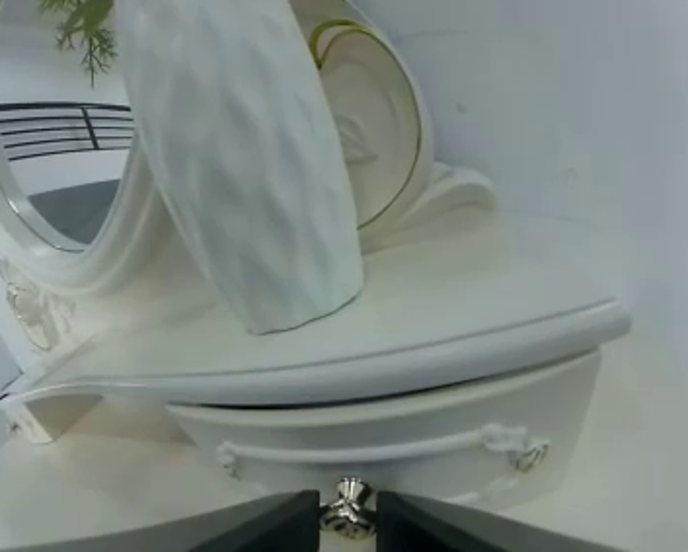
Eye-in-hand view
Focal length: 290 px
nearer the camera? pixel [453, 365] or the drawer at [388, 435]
pixel [453, 365]
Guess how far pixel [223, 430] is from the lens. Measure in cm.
10.1
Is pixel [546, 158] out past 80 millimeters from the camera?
yes
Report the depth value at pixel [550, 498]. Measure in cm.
10.0
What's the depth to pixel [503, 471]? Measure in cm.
9.3
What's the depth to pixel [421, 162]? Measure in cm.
17.8
